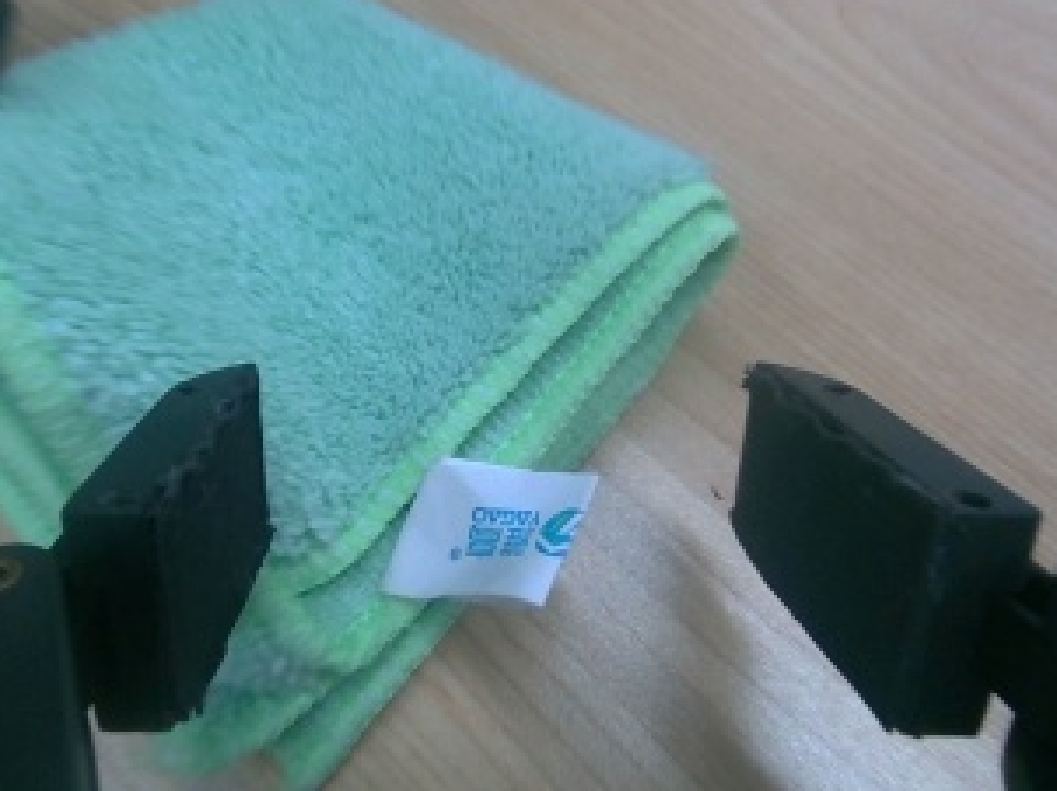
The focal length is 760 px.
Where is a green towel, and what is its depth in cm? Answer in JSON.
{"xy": [264, 187], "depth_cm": 13.7}
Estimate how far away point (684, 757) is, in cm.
11.1
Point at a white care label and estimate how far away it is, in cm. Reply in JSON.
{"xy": [495, 516], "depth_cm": 10.9}
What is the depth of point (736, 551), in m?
0.125
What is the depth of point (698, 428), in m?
0.136
